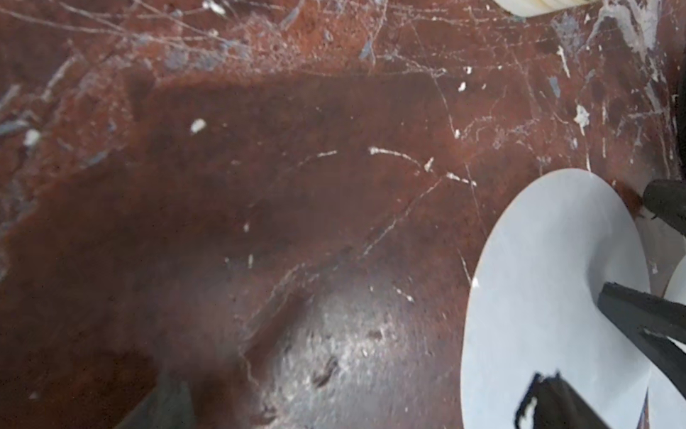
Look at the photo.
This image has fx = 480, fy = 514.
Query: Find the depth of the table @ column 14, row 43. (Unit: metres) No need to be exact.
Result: around 0.09 metres
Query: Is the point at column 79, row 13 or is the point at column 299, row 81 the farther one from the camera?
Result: the point at column 299, row 81
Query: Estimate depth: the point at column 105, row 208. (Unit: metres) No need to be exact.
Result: around 0.10 metres
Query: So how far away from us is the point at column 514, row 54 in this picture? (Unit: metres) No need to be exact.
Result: around 0.16 metres
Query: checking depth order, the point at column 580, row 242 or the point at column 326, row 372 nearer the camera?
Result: the point at column 326, row 372
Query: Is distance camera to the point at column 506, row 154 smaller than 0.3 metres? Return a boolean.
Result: true
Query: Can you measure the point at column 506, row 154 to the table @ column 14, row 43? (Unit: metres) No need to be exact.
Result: around 0.14 metres
